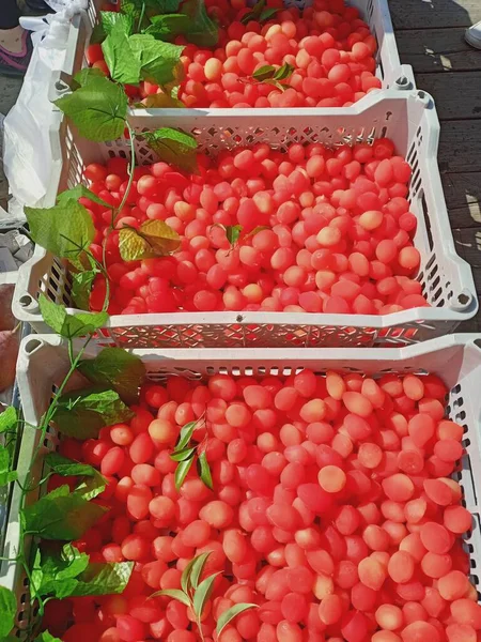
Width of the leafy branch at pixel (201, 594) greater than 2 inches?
yes

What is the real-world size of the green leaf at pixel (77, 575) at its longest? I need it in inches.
4.1 inches

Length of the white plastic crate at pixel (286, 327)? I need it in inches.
21.8 inches

